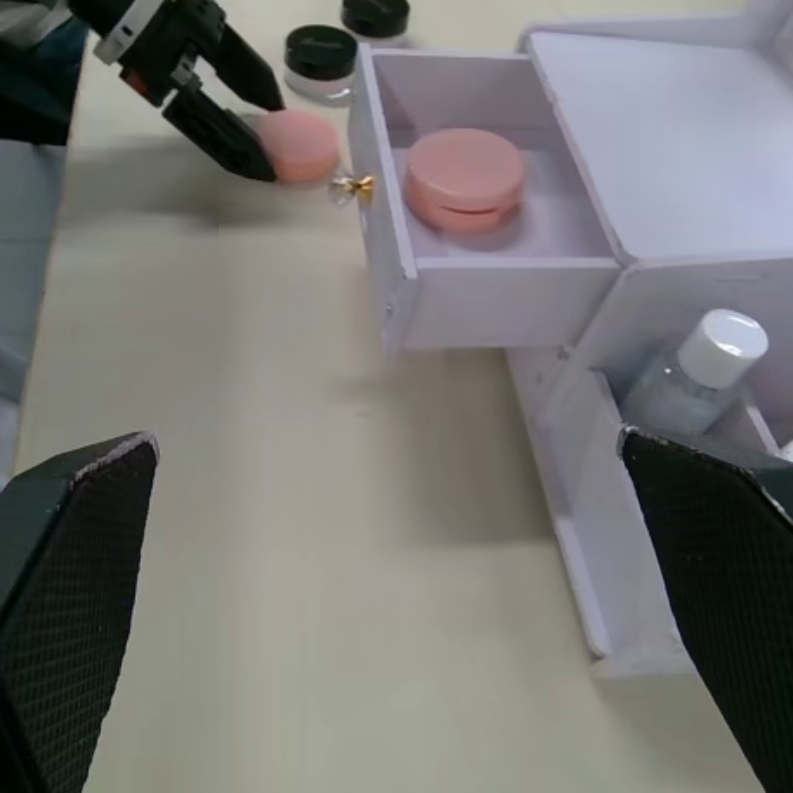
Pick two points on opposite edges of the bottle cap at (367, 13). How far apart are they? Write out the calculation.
Real span ≈ 5.1 cm
Edge pixels: (340, 13), (408, 13)
Span in the image = 408 - 340 = 68 px
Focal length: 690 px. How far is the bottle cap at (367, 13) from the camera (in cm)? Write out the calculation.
Depth = focal length × real span / span in the image = 690 × 5.1 / 68 = 51.7 cm
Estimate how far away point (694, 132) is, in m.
0.291
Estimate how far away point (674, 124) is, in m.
0.293
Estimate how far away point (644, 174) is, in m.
0.270
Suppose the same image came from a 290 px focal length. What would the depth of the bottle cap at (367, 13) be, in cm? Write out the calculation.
Depth = focal length × real span / span in the image = 290 × 5.1 / 68 = 21.8 cm
